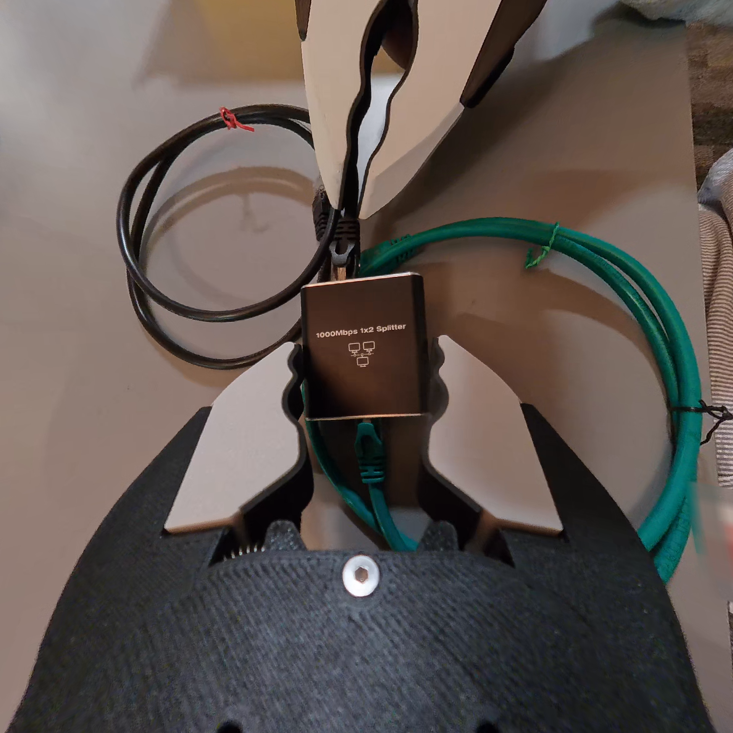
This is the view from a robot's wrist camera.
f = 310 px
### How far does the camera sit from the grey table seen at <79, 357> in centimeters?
18.3 cm

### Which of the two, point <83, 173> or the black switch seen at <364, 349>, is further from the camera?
point <83, 173>

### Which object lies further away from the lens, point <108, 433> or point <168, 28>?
point <168, 28>

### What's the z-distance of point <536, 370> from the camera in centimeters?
14.5 cm

